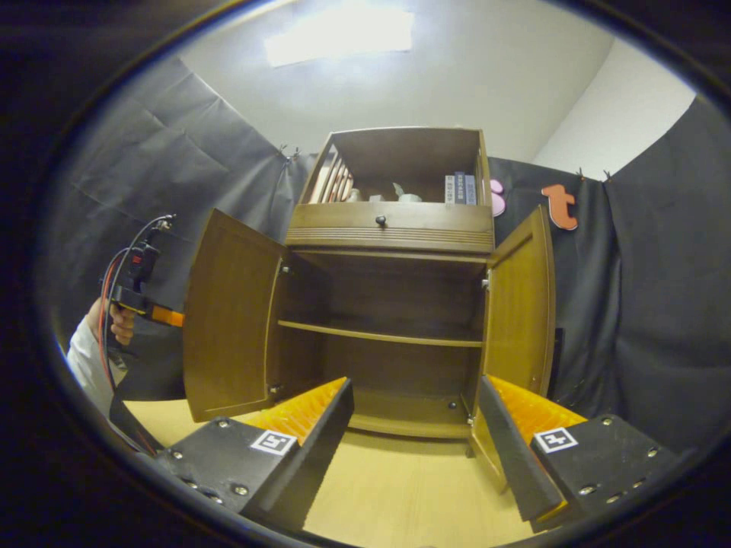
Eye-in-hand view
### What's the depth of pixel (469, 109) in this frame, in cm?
Around 165.0 cm.

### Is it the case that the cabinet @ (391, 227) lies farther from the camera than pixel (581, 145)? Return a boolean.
False

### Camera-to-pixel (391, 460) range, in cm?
Around 47.6 cm.

